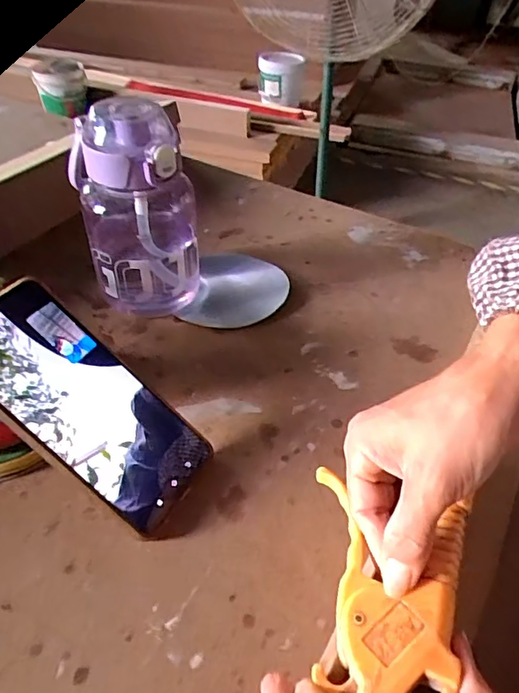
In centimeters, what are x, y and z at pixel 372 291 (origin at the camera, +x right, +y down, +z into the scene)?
(10.9, -5.3, 51.1)

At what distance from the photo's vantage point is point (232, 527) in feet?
1.069

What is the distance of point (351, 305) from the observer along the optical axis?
495 millimetres

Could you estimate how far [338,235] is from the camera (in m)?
0.590

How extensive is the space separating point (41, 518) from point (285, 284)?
0.941 feet

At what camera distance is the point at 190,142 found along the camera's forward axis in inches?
96.56

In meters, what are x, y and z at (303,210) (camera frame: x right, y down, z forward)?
(0.052, -0.162, 0.634)

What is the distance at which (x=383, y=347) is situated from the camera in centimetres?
45.0

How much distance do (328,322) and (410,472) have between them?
0.248m

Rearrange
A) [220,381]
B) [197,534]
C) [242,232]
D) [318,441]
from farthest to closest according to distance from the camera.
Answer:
[242,232] → [220,381] → [318,441] → [197,534]

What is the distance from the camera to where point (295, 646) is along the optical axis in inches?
10.89

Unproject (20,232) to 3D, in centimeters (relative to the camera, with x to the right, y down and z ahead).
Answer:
(-25.8, -12.2, 57.3)

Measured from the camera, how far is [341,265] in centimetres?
55.0

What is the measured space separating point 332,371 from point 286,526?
14.1cm

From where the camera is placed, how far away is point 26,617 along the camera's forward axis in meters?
0.283

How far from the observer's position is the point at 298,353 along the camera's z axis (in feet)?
1.446

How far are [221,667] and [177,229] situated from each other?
35.6 centimetres

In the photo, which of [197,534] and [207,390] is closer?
[197,534]

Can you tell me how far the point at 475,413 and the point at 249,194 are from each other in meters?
0.488

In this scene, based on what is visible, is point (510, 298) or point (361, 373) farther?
point (361, 373)

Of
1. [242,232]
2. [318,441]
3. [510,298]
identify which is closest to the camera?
[510,298]

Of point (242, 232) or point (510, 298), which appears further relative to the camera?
point (242, 232)

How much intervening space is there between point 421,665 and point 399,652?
1.0 cm
